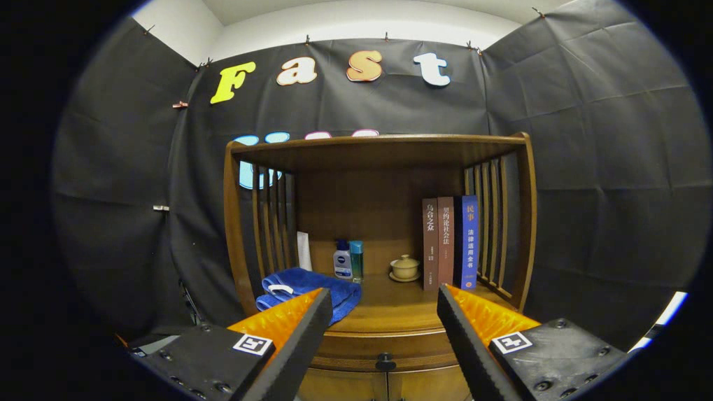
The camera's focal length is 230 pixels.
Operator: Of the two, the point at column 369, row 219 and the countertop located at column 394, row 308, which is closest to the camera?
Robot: countertop located at column 394, row 308
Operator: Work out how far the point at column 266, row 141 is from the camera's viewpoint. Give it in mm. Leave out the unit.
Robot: 1089
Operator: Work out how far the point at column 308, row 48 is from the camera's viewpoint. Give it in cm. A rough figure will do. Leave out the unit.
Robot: 114
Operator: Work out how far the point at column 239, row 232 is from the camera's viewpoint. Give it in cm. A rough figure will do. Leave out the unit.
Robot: 38
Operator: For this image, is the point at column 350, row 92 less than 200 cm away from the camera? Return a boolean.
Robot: true
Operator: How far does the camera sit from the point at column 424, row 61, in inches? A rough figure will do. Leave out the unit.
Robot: 42
